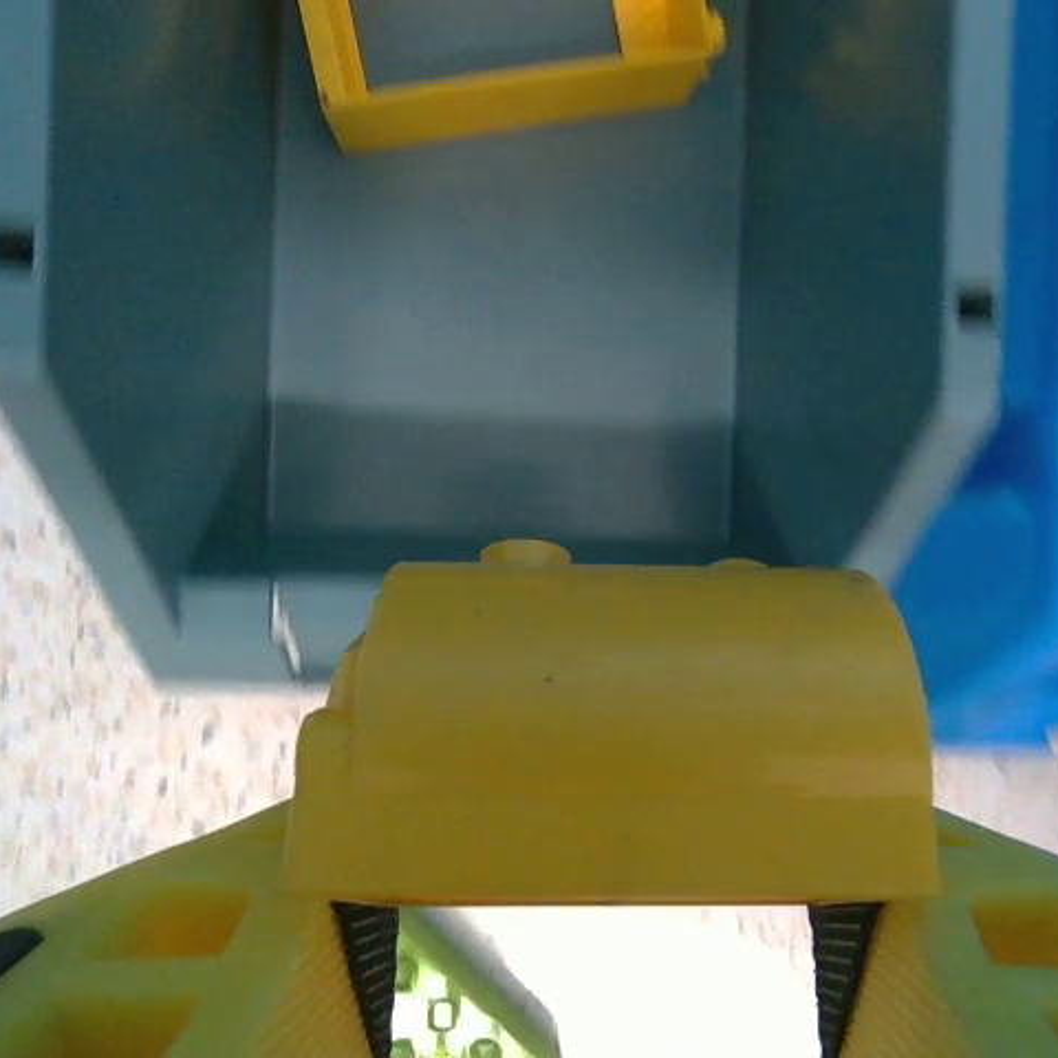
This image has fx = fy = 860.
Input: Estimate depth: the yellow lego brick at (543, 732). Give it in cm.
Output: 6.7 centimeters
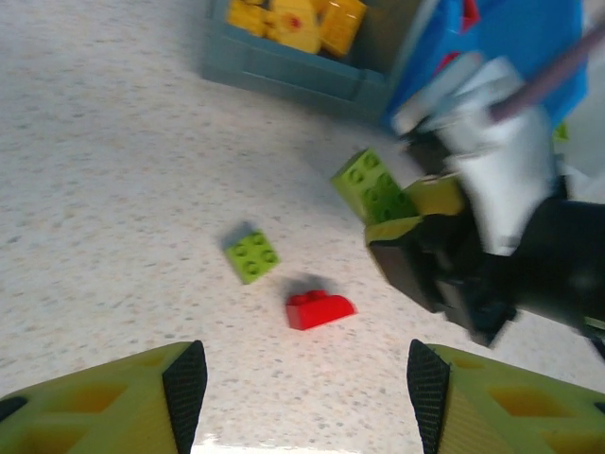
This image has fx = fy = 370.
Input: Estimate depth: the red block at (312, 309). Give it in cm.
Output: 27.6 centimeters
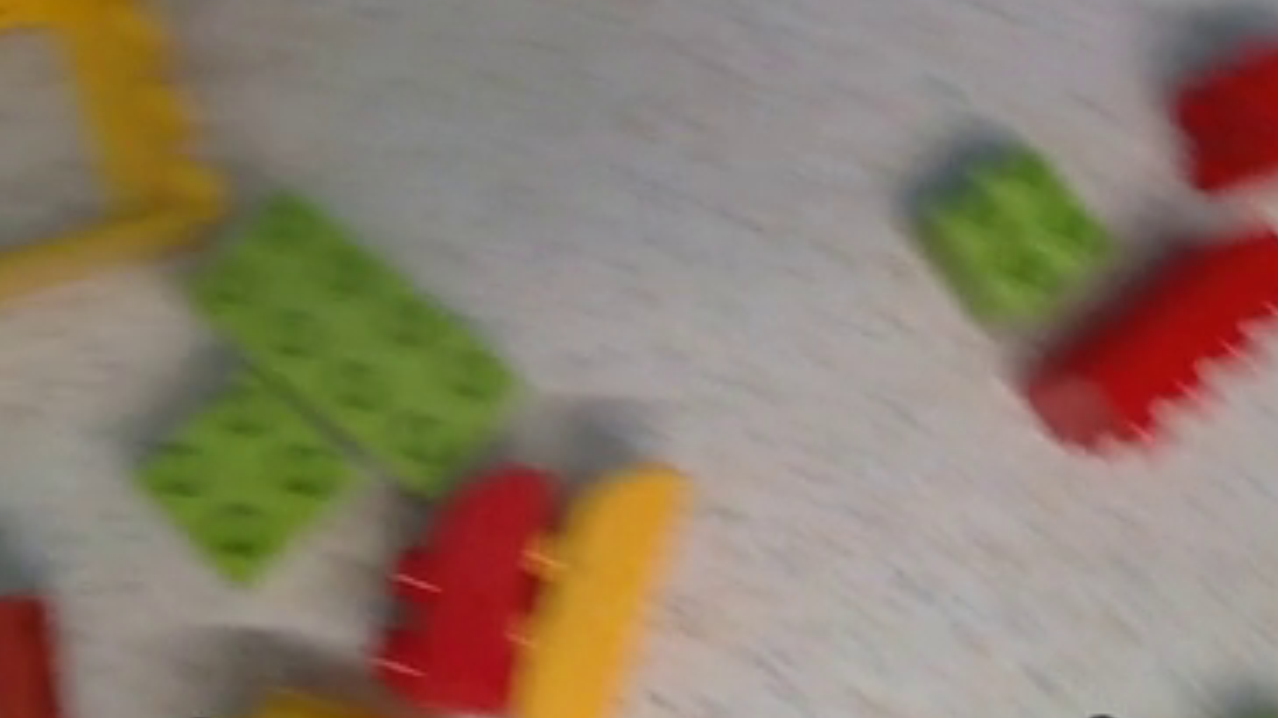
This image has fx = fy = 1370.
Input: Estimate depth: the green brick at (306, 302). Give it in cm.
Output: 26.8 centimeters
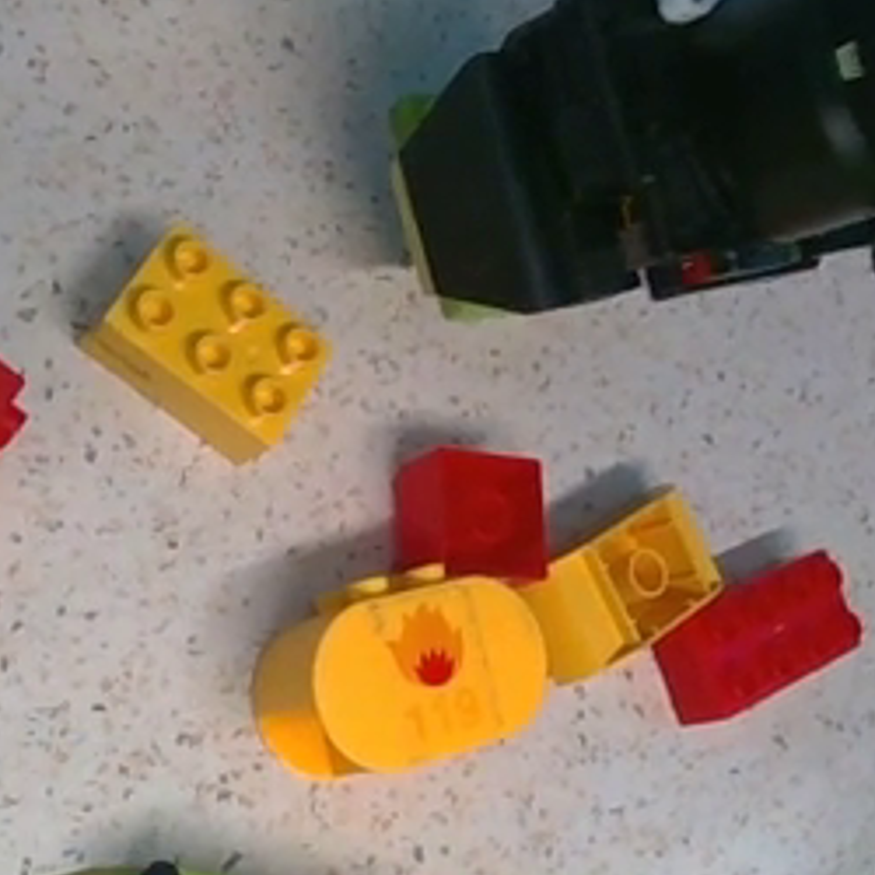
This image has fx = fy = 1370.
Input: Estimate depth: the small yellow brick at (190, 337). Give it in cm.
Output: 30.7 centimeters
